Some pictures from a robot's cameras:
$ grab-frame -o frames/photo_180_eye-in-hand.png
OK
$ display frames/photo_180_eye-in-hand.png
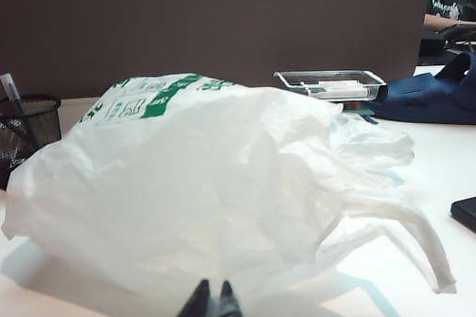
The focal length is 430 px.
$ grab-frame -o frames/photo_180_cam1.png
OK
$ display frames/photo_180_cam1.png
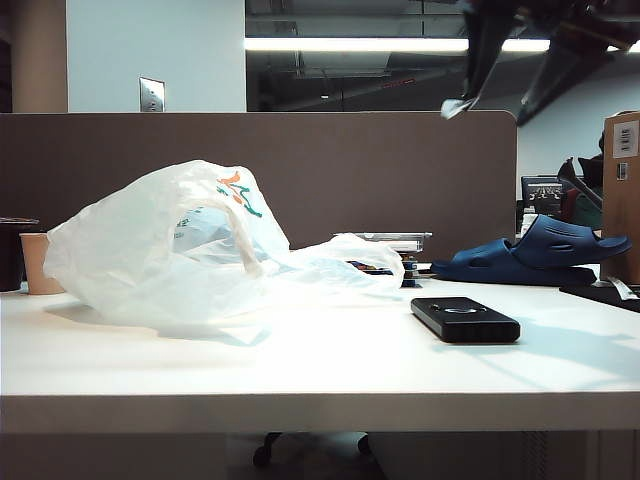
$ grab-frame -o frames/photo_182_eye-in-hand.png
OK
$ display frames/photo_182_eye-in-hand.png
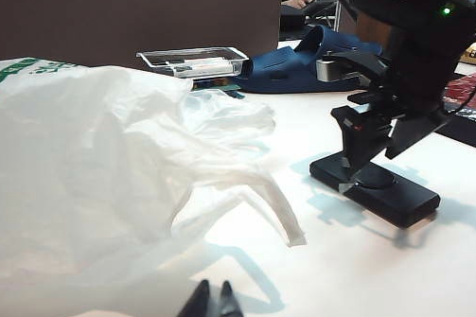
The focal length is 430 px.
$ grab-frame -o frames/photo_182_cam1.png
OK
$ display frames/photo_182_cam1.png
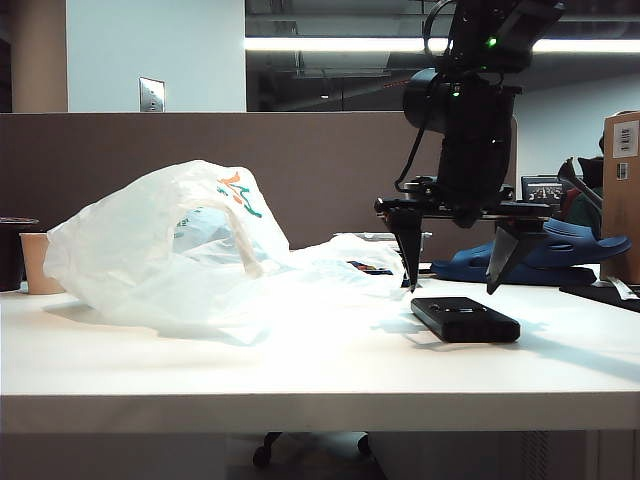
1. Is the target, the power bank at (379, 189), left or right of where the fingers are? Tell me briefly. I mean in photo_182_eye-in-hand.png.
Right for the power bank at (379, 189).
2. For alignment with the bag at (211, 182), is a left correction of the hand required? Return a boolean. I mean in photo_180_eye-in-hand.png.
true
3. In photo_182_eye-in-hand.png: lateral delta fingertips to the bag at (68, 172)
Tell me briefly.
Should be 126 mm to the left.
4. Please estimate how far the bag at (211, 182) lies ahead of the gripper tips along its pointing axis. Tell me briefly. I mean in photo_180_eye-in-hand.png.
Something like 203 mm.
